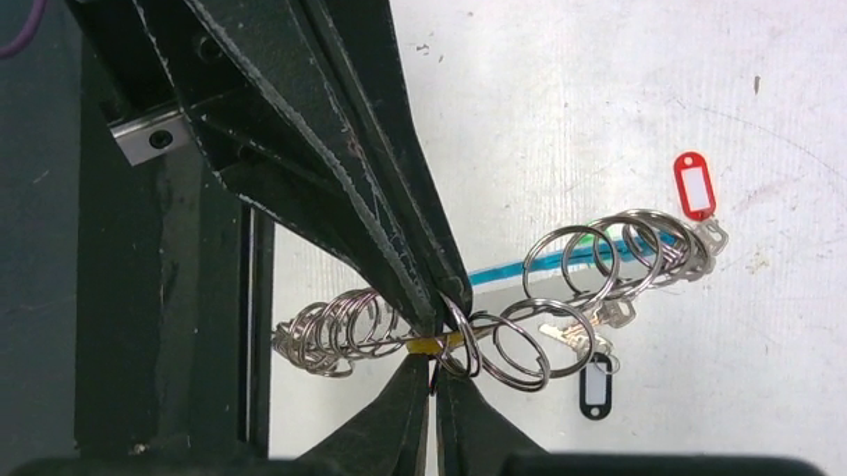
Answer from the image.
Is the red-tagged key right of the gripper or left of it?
Right
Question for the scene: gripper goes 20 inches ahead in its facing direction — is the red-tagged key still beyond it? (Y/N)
N
